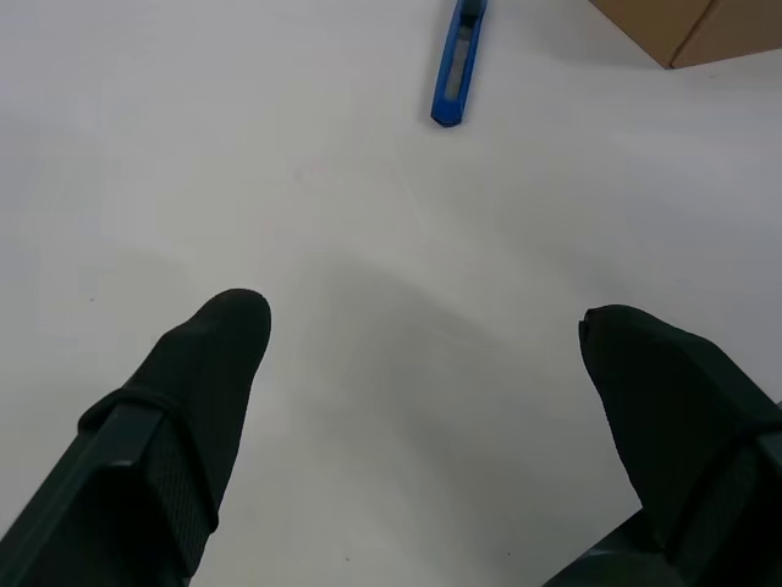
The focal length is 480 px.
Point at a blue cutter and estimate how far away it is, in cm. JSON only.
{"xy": [452, 88], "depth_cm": 20.4}
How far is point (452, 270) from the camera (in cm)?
15.7
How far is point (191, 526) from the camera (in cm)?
6.5
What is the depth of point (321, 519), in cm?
11.5
